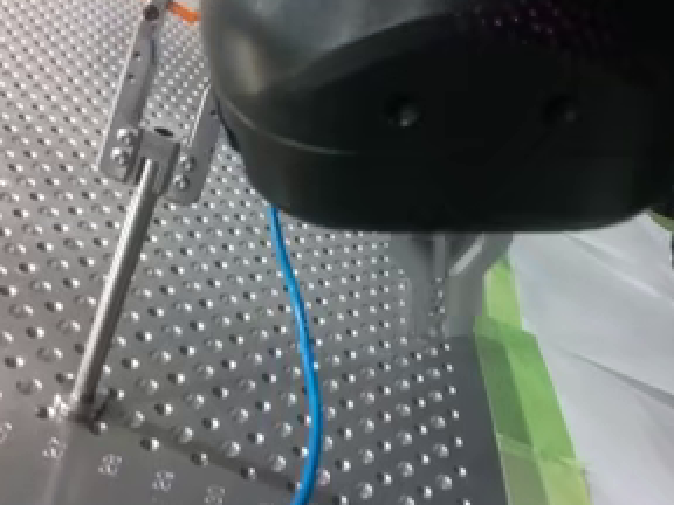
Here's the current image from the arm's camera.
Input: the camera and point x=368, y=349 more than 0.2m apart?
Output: Yep
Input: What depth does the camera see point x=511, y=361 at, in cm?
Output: 43.8cm
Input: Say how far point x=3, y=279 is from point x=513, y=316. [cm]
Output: 31.7cm
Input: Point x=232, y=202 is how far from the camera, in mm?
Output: 468mm
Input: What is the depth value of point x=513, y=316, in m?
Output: 0.490m
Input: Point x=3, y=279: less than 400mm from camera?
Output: Yep
